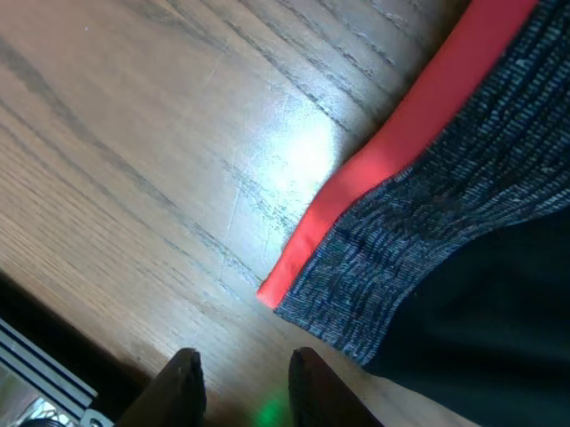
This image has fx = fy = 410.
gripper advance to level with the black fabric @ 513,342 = 3cm.
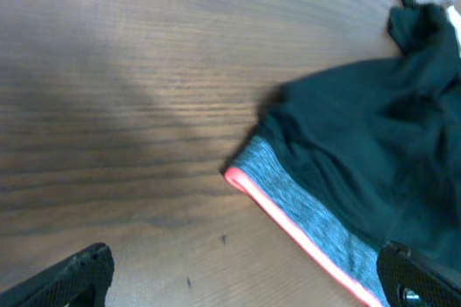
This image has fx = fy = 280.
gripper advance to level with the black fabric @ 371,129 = 23cm.
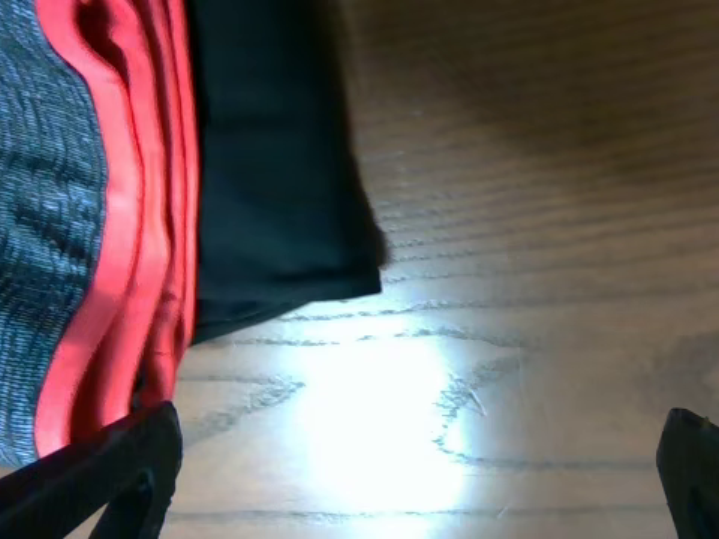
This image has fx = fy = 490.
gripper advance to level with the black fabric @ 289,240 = 8cm.
